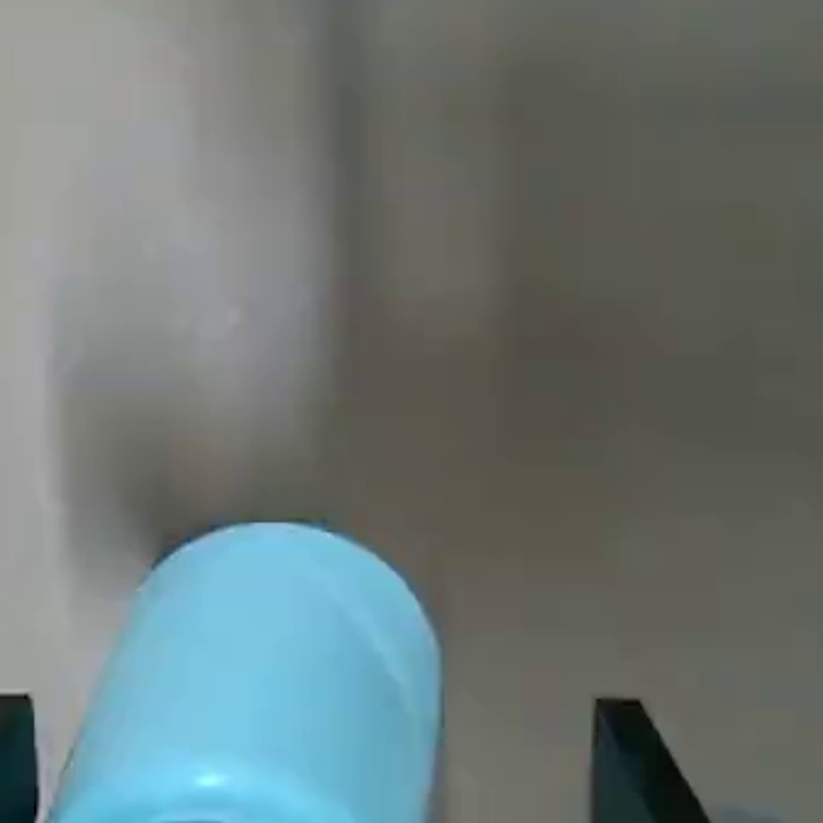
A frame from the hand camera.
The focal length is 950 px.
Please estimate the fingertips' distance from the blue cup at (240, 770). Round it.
3cm away.
